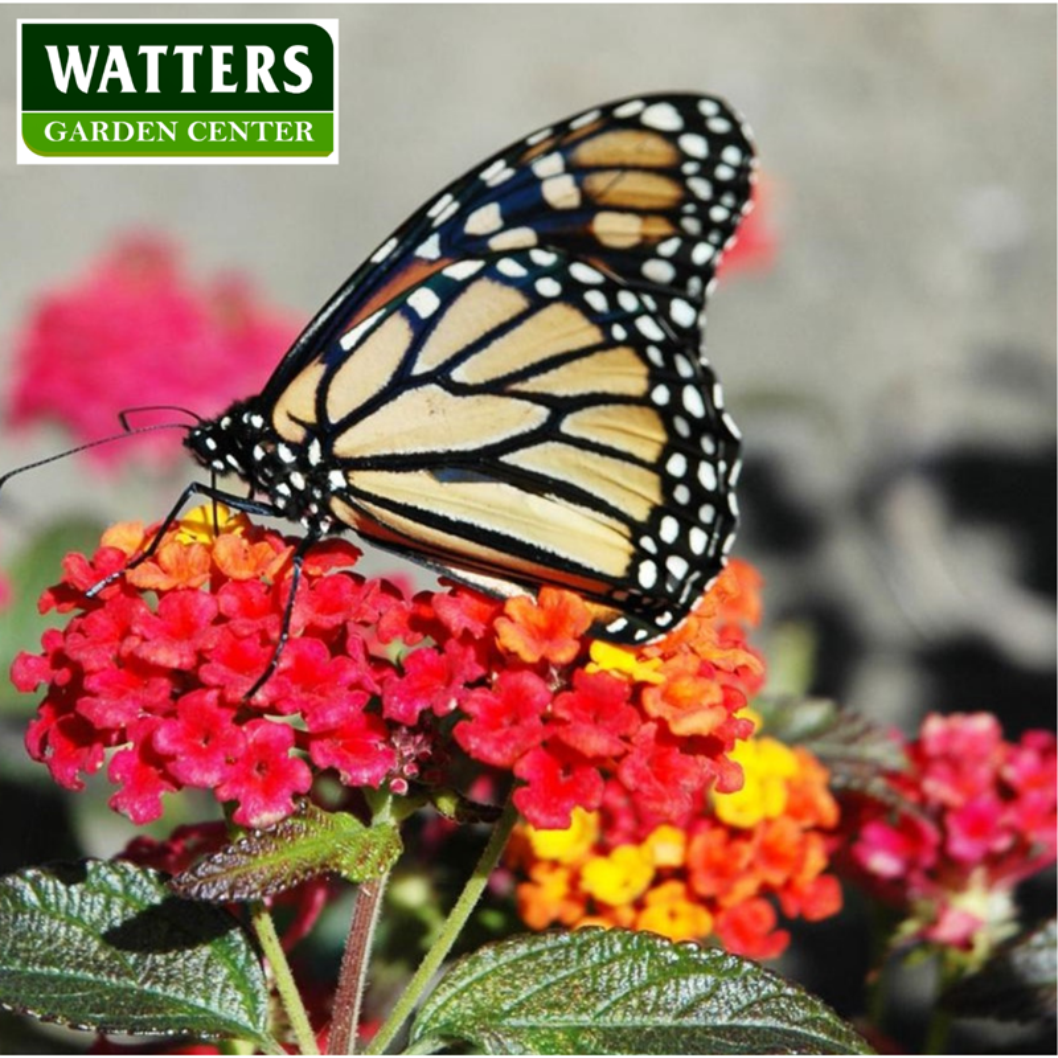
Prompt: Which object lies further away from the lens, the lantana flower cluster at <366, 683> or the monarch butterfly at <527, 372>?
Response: The monarch butterfly.

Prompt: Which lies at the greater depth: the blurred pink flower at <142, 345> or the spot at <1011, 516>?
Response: The spot at <1011, 516>.

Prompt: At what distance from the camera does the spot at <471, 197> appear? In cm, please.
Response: Approx. 24 cm.

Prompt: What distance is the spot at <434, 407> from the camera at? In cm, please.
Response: Approx. 25 cm.

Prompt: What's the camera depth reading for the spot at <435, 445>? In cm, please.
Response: Approx. 25 cm.

